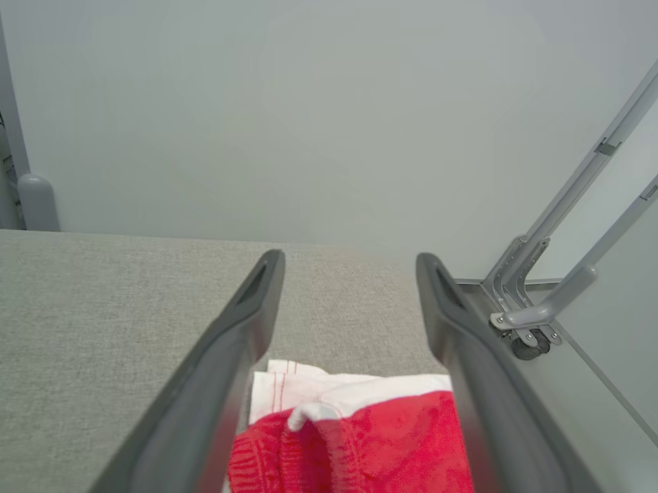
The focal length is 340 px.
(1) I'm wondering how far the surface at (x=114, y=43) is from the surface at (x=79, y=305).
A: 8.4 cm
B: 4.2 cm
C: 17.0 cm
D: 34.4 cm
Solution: D
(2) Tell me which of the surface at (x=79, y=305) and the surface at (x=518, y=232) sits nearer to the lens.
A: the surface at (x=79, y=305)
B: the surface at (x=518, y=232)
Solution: A
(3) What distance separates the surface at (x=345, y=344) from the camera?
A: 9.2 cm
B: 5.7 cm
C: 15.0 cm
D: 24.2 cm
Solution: D
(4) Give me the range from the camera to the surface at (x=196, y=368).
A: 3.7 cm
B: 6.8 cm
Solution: B
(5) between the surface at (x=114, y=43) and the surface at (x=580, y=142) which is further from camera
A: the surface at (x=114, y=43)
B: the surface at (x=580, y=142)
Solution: B
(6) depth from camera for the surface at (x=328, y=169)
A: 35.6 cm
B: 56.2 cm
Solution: B
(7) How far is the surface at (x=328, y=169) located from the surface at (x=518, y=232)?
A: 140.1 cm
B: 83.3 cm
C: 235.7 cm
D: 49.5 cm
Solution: D
